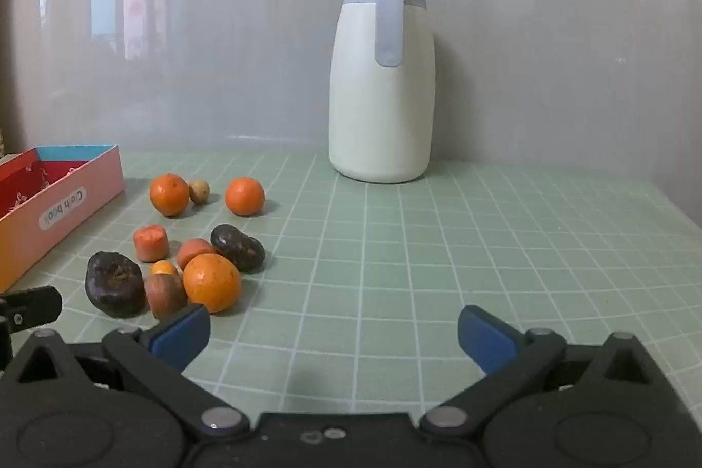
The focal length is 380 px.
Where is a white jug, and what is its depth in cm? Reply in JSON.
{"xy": [397, 81], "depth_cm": 38.7}
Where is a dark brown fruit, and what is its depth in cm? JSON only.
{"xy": [243, 250], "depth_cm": 26.9}
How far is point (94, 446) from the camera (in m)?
0.042
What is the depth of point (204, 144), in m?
0.586
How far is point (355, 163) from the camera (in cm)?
43.9
